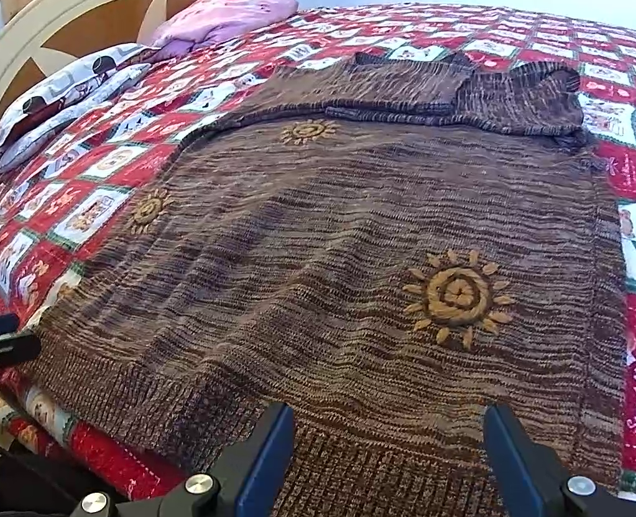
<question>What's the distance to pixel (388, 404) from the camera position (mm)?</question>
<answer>149 millimetres.</answer>
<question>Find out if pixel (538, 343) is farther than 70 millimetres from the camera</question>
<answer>Yep.</answer>
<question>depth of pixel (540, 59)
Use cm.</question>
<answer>46.6 centimetres.</answer>
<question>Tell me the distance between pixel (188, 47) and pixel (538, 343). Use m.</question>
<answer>1.495 metres.</answer>
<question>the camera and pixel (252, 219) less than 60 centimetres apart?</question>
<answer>Yep.</answer>
